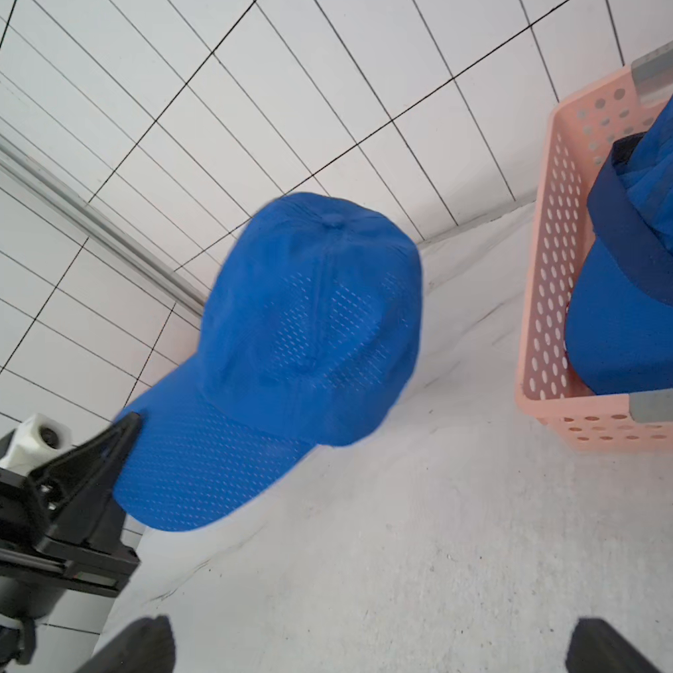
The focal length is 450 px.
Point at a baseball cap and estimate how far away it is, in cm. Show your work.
Location: (295, 375)
Edge pixels: (175, 530), (385, 217)
Size in pixels = √((385 - 175)² + (530 - 217)²) = 377 px
Real size ≈ 20.6 cm
Depth = focal length · real size / size in pixels = 450 · 20.6 / 377 = 24.6 cm
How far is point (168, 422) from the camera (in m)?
0.265
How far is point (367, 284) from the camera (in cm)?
23.0
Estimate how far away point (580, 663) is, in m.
0.091
